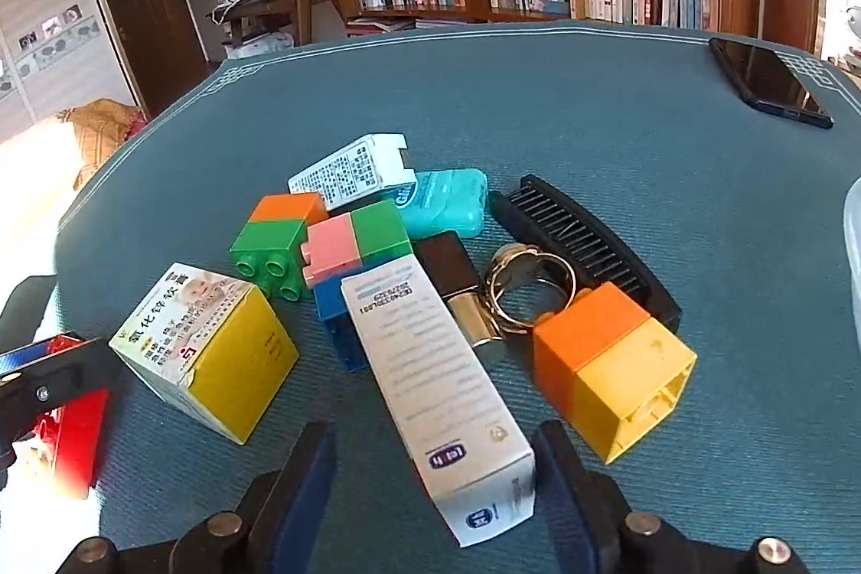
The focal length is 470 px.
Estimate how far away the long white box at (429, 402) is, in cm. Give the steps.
Actual span ≈ 2.4 cm
Opposite edges: (393, 421), (487, 374)
Apparent span = √((487 − 393)² + (421 − 374)²) = 105 px
Distance = focal length × actual span / apparent span = 470 × 2.4 / 105 = 10.7 cm
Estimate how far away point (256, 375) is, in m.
0.16
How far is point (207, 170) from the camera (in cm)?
31.9
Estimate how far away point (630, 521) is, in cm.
7.3
